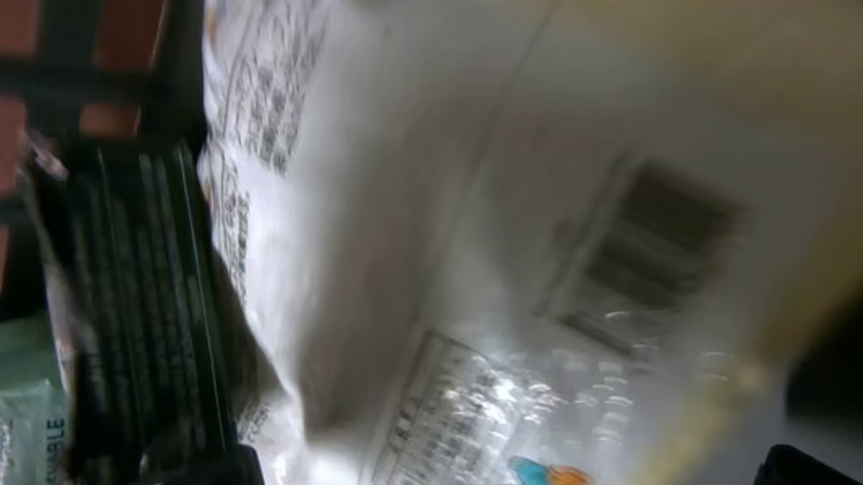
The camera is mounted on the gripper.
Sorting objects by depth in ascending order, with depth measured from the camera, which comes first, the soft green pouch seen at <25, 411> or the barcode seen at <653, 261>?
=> the barcode
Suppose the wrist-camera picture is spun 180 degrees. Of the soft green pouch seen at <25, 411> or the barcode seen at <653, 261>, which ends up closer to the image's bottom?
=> the barcode
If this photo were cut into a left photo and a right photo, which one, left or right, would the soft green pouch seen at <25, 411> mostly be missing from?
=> right
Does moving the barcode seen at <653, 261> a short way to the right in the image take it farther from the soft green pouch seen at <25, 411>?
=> yes
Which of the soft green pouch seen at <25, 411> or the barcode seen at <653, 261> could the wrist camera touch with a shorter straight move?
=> the barcode
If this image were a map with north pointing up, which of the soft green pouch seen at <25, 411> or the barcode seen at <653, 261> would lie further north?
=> the barcode
